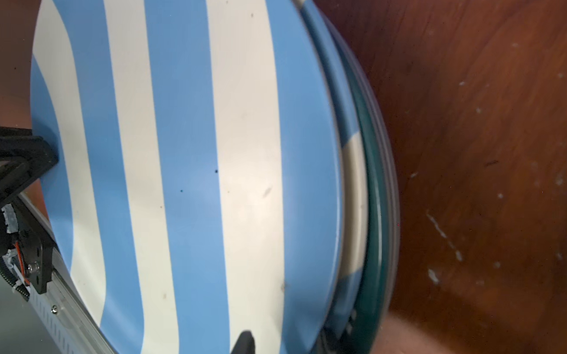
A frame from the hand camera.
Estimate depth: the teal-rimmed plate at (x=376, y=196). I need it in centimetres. It's roughly 8.5 cm from the lens.
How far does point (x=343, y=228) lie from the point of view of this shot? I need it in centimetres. It's 8.7 cm away.
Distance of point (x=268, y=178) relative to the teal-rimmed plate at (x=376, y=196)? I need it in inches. I get 1.4 in.
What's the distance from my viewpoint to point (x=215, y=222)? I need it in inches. It's 4.7 in away.
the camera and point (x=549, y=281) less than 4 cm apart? no
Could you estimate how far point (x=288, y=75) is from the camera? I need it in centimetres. The depth is 9.2 cm.
